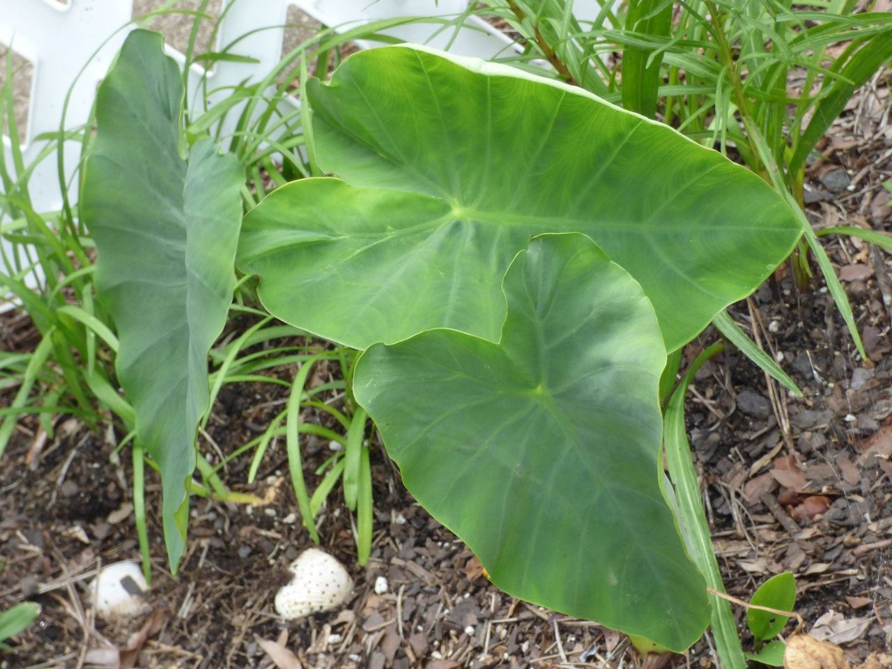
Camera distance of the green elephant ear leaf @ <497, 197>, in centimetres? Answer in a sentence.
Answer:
The camera is 82.8 centimeters from the green elephant ear leaf @ <497, 197>.
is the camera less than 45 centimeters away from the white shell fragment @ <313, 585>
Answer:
No.
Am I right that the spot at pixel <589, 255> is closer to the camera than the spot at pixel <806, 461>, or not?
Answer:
Yes.
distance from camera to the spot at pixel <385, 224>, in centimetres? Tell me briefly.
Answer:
Approximately 83.4 centimeters.
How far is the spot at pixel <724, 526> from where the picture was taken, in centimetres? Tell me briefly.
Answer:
Around 92.3 centimeters.
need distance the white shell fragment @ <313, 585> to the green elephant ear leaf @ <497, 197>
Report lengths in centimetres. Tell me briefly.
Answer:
Just about 36.8 centimeters.
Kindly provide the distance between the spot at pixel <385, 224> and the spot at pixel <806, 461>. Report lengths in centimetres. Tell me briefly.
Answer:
Roughly 35.3 centimeters.
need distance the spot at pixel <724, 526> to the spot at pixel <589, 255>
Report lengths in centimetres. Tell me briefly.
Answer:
Straight line: 29.8 centimeters.
